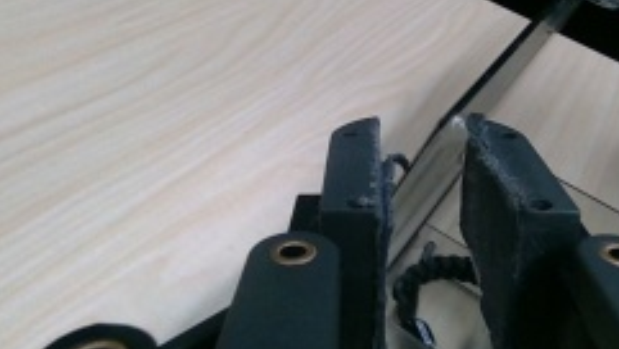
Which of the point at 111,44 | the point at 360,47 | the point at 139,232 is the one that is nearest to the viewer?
the point at 139,232

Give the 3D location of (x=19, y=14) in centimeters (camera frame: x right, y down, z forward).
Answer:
(-18.9, -10.6, 38.2)

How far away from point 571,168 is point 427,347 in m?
0.19

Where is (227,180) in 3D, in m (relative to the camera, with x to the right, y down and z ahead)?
(-0.043, 0.003, 0.306)

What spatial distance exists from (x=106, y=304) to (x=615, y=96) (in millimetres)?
416

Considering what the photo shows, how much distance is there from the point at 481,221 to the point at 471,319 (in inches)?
7.72

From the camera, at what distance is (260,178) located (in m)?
0.31

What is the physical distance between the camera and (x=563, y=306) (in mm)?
72

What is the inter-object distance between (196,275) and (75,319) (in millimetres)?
50

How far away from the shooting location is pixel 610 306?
0.06 meters

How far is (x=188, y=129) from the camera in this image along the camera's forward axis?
0.33m

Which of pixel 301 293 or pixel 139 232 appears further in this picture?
pixel 139 232

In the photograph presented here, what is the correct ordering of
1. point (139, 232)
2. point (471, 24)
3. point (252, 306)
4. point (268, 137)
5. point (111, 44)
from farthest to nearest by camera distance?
point (471, 24), point (111, 44), point (268, 137), point (139, 232), point (252, 306)

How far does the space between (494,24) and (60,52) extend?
0.36 metres

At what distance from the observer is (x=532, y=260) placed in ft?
0.24

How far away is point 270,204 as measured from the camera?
0.30m

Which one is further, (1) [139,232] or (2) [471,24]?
(2) [471,24]

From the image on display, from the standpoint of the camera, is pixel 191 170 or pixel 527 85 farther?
pixel 527 85

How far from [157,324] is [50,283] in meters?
0.05

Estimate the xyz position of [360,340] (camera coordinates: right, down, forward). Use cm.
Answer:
(0.7, 2.3, 7.9)

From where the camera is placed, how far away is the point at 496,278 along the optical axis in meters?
0.08

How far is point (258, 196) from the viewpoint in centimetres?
30.2

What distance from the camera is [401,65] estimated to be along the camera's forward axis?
0.42m
